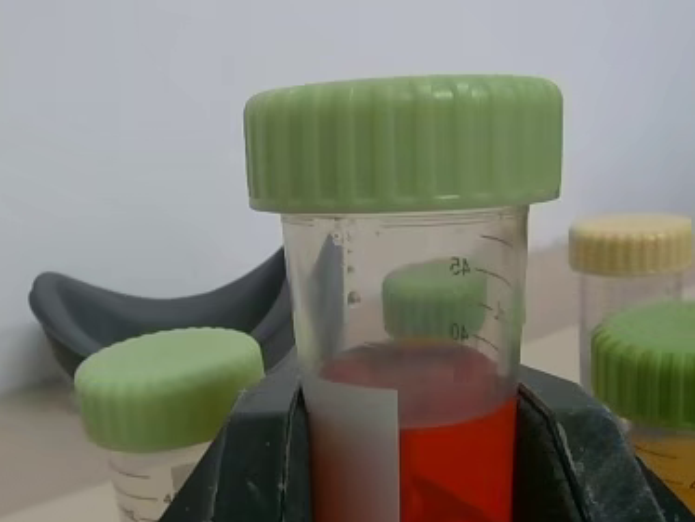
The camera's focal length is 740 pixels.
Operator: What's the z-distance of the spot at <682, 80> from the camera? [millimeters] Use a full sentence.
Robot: Measured from the camera, the spot at <682, 80> is 842 mm away.
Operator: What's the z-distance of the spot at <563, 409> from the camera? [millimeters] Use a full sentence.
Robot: Measured from the camera, the spot at <563, 409> is 75 mm away.
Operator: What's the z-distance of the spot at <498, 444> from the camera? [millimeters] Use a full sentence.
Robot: Measured from the camera, the spot at <498, 444> is 76 mm away.
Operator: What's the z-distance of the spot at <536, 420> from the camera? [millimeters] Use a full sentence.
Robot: Measured from the camera, the spot at <536, 420> is 75 mm away.
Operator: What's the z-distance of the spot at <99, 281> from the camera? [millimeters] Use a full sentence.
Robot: Measured from the camera, the spot at <99, 281> is 506 mm away.
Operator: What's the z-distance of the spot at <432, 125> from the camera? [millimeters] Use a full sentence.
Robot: Measured from the camera, the spot at <432, 125> is 65 mm away.
